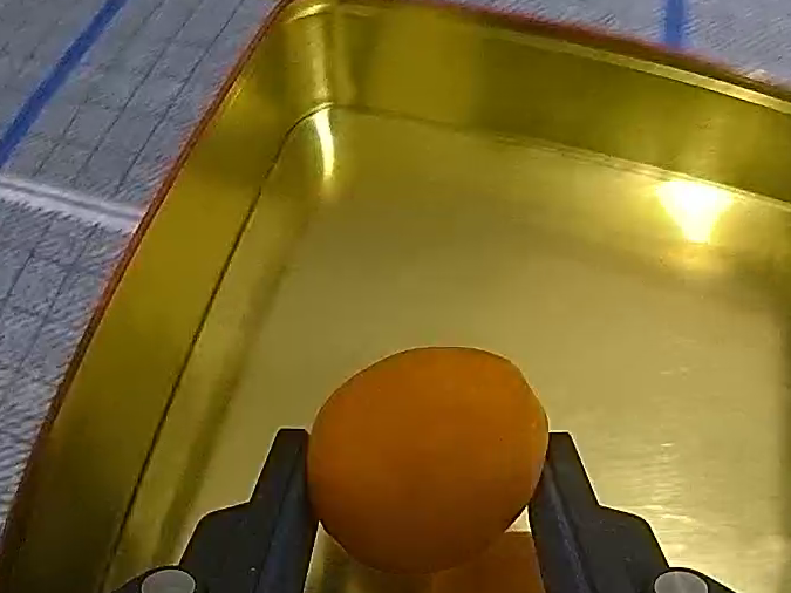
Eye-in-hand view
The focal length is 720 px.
[INFO] the small orange fruit at (427, 450) breadth: 0.037 metres
[INFO] camera-to-small orange fruit at (427, 450) distance: 0.098 metres
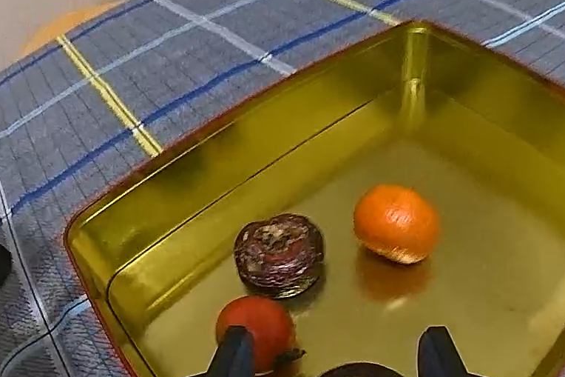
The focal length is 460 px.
[INFO] the orange at (397, 224) breadth: 0.038 metres
[INFO] camera-to-red tomato at (270, 325) distance: 0.165 metres
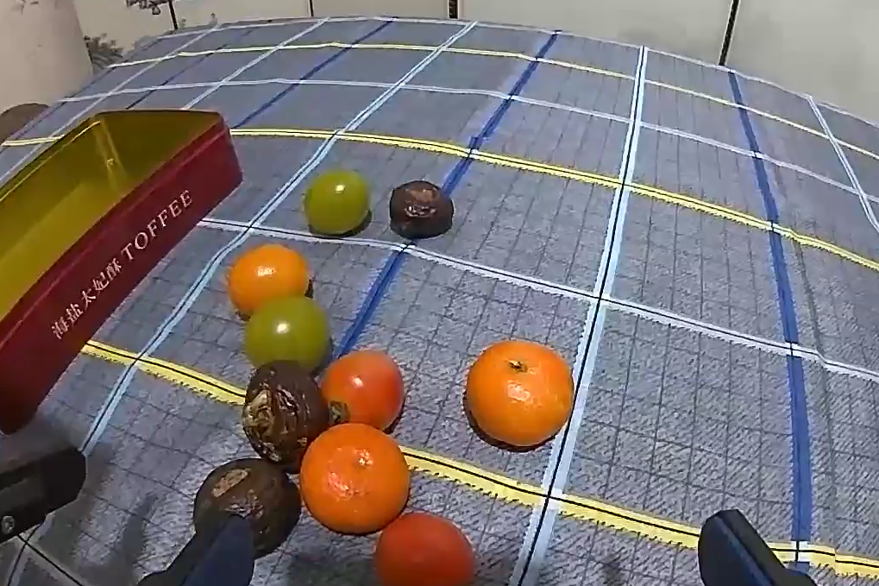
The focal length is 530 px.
[INFO] the dark brown round fruit at (419, 209) breadth: 0.035 metres
[INFO] camera-to-dark brown round fruit at (419, 209) distance: 0.269 metres
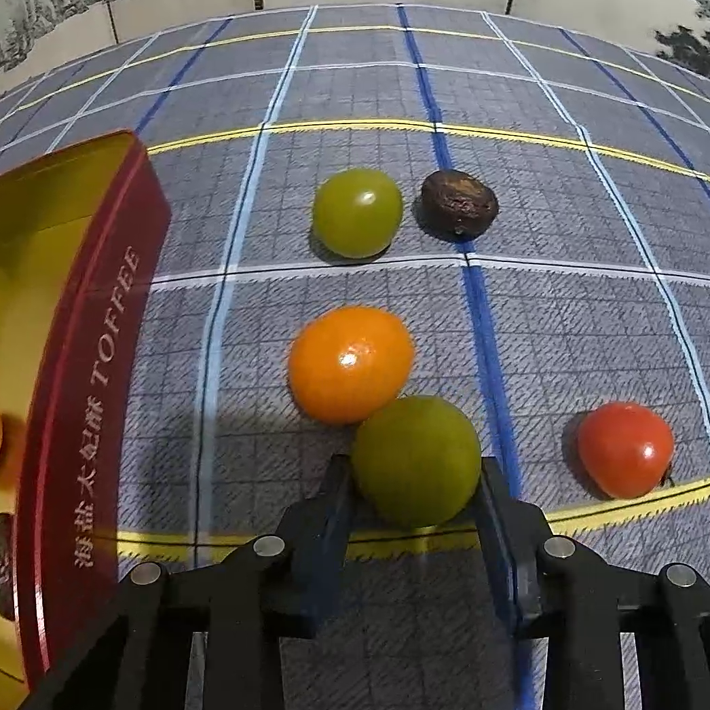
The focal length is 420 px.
[INFO] the green fruit at (415, 455) breadth: 0.033 metres
[INFO] camera-to-green fruit at (415, 455) distance: 0.097 metres
